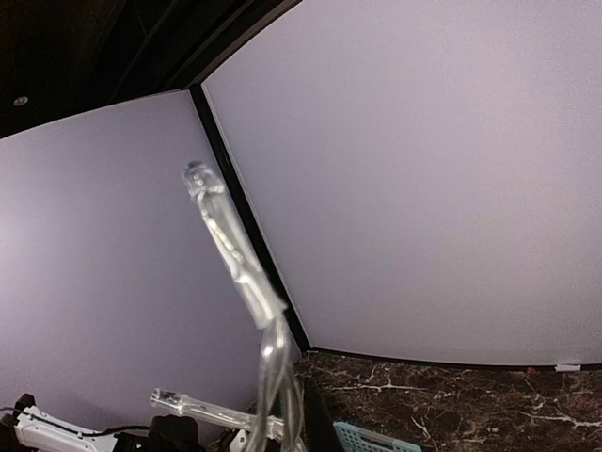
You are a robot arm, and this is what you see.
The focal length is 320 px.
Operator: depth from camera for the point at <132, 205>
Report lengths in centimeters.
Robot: approximately 75.1 cm
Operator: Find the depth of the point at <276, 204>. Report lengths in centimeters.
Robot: approximately 91.8 cm
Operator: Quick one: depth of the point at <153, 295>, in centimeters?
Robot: approximately 75.8 cm
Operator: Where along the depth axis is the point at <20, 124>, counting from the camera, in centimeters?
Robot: approximately 250.9 cm
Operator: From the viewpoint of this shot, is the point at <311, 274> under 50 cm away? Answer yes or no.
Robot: no
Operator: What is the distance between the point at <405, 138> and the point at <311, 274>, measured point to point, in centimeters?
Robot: approximately 48.8 cm
